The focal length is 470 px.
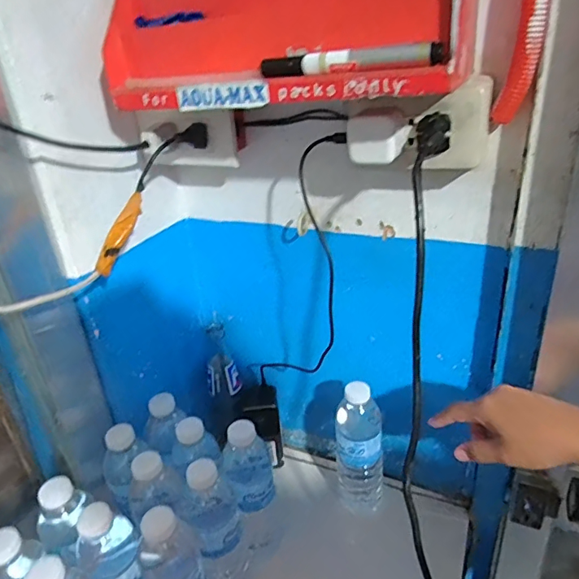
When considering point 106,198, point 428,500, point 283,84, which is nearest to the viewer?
point 283,84

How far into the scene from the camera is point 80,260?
488 mm

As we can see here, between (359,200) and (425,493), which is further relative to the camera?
(425,493)

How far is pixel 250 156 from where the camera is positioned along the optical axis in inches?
22.02

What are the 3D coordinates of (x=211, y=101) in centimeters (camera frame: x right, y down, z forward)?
(-6.5, -15.9, 39.7)

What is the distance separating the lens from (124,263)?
1.838 feet

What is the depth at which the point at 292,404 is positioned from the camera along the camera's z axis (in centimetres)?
73.6

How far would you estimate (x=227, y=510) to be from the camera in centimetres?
51.7

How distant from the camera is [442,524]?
0.640 metres

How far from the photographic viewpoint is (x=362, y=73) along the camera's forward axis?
0.342m

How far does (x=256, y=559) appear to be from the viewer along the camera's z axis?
63.1cm

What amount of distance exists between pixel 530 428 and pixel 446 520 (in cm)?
30.2

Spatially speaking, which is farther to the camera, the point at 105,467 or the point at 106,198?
the point at 105,467

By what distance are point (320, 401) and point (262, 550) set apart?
21.6 centimetres

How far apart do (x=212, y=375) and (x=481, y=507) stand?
41.3 centimetres

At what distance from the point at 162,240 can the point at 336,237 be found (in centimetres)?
23.2

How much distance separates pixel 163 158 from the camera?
546 mm

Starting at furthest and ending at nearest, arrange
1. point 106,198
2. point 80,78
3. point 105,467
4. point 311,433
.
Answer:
point 311,433 → point 105,467 → point 106,198 → point 80,78

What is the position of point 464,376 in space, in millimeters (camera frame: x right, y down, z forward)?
(214, 107, 575)

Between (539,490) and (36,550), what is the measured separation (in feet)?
1.758

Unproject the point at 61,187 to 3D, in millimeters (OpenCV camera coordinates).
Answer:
(-221, -99, 457)

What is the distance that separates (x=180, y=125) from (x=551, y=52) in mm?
354
